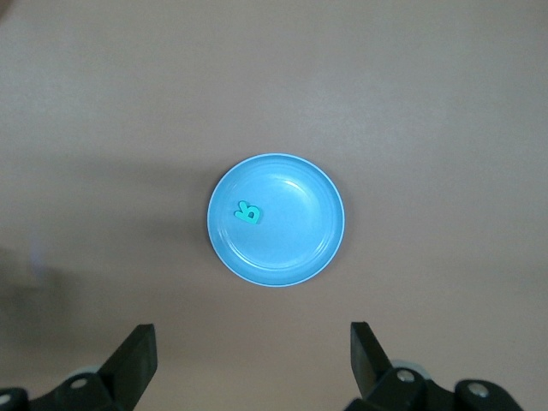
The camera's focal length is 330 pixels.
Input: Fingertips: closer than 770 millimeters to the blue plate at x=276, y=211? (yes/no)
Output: Yes
